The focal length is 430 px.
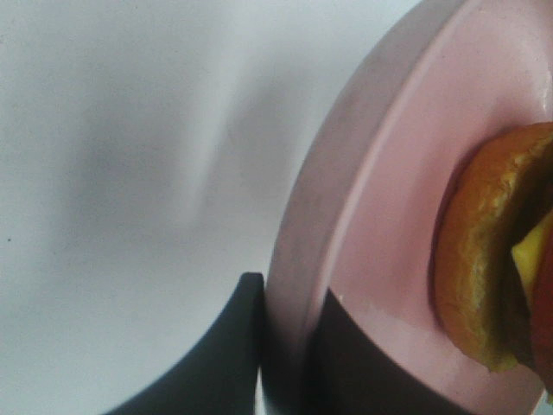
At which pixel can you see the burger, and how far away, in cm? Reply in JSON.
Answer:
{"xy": [484, 269], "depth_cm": 14.7}

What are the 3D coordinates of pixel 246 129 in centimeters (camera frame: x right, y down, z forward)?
(-1.6, -3.3, 22.9)

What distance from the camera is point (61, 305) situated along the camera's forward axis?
0.181m

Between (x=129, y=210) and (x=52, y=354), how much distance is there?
0.215 ft

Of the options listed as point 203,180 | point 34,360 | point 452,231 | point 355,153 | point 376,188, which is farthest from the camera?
point 203,180

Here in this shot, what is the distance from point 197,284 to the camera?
0.218 m

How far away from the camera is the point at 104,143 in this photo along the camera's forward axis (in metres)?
0.187

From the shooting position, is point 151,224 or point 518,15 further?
point 151,224

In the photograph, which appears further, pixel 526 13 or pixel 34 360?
pixel 34 360

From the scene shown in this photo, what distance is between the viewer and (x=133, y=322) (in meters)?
0.199

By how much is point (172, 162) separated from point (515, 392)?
0.182m

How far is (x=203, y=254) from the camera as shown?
219 millimetres

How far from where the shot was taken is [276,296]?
0.306 ft

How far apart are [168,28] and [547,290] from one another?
18.1 centimetres

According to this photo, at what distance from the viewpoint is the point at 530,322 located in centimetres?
13.6

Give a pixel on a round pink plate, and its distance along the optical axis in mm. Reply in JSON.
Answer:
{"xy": [389, 173], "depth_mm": 135}

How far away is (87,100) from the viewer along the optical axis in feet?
0.595

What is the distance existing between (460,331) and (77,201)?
159mm

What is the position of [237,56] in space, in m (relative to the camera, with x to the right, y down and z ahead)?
(-0.020, -0.069, 0.223)
